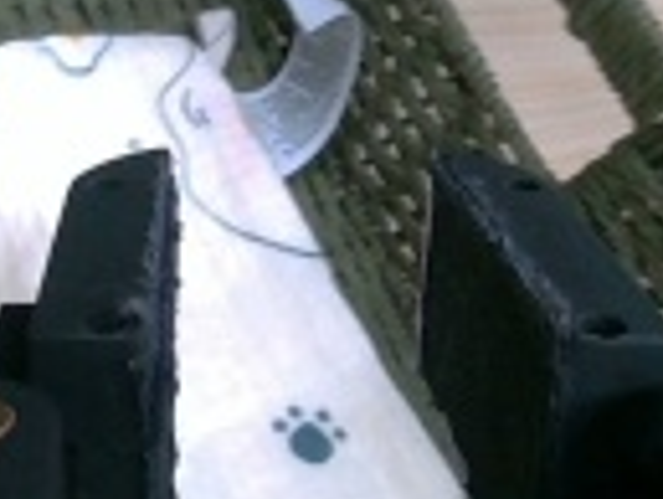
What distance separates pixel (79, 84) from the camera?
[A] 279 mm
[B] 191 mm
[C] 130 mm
A

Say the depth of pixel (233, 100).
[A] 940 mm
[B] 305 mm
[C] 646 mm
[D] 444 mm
B

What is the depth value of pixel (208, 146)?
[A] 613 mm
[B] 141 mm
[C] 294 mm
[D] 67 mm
C

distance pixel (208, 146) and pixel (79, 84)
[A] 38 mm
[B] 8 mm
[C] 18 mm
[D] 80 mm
A

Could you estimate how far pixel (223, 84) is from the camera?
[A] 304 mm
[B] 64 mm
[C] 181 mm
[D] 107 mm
A

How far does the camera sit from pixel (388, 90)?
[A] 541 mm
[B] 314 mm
B

